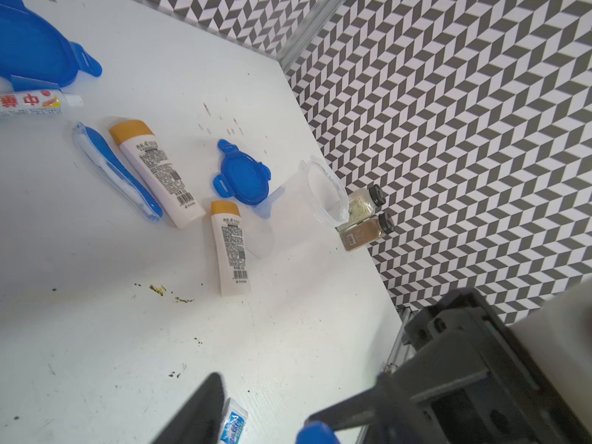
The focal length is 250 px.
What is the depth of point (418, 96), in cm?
54.5
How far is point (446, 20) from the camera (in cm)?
48.7
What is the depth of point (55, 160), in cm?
23.3
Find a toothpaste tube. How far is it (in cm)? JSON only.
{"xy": [42, 104], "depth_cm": 23.3}
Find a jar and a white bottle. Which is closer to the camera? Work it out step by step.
Jar: pixel (367, 199), depth ≈ 49.5 cm
White bottle: pixel (136, 139), depth ≈ 28.1 cm
Compare the depths: 28.1 < 49.5
Answer: white bottle
